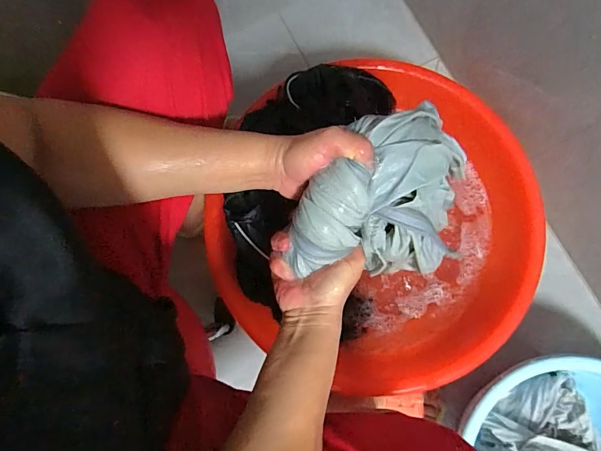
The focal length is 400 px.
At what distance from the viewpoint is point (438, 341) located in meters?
0.647

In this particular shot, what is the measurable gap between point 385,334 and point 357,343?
1.86 inches

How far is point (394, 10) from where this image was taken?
809 mm

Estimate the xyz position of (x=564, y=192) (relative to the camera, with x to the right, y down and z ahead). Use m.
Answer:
(0.450, -0.058, 0.688)

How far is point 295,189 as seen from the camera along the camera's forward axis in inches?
15.00

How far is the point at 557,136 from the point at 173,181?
1.987ft

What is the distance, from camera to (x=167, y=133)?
341 mm

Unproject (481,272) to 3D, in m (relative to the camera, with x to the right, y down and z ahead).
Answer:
(0.303, 0.078, 0.683)

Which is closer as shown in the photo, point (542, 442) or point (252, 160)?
point (252, 160)

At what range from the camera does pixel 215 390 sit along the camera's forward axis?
44.1 cm

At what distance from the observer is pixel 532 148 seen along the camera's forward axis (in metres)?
0.698

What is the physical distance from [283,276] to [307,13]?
0.616 metres

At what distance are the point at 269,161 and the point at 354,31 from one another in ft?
1.876

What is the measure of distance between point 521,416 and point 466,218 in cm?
31.9

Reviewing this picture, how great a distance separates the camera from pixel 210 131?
0.354 meters

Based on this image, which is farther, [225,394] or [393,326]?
[393,326]

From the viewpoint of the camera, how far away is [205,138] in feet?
1.140

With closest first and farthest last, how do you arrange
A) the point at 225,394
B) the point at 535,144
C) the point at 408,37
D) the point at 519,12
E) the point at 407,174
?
the point at 407,174
the point at 225,394
the point at 519,12
the point at 535,144
the point at 408,37

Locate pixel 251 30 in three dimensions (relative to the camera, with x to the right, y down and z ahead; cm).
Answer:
(-9.8, -38.6, 77.1)

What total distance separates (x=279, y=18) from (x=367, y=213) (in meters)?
0.588

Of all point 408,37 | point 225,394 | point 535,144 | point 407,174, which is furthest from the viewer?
point 408,37

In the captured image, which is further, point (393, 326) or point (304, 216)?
point (393, 326)

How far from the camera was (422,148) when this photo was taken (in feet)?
1.124
